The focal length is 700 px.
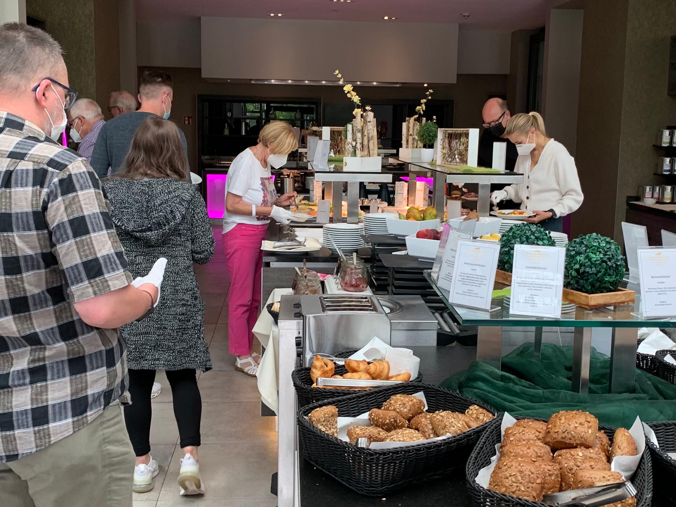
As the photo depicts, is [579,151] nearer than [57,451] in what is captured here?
No

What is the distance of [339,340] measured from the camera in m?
2.13

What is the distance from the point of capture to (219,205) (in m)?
12.1

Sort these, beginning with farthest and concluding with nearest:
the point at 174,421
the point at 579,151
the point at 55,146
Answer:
1. the point at 579,151
2. the point at 174,421
3. the point at 55,146

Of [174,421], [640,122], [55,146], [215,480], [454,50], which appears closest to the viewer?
[55,146]

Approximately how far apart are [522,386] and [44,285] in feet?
3.98

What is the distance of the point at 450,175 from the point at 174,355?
1543mm

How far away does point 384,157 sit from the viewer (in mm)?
6969

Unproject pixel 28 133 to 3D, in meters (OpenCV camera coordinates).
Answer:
(-0.70, -0.27, 1.59)

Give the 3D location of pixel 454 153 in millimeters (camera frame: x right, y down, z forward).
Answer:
(689, -591, 4152)

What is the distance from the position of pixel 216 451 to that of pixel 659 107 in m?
6.62

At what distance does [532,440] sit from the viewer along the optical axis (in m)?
1.38

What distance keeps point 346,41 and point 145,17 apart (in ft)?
11.0

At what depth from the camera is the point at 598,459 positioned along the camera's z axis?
1316 mm

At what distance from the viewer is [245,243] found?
4535 mm

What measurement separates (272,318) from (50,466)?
1480 millimetres

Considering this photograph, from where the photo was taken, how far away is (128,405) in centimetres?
299

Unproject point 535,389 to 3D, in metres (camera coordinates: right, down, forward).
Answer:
(0.51, 0.35, 1.82)

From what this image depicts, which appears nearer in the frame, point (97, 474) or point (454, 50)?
point (97, 474)

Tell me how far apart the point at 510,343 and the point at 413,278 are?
464 millimetres

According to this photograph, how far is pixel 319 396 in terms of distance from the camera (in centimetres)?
172

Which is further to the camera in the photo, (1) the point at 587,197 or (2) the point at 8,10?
(1) the point at 587,197

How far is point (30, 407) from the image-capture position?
1.55m
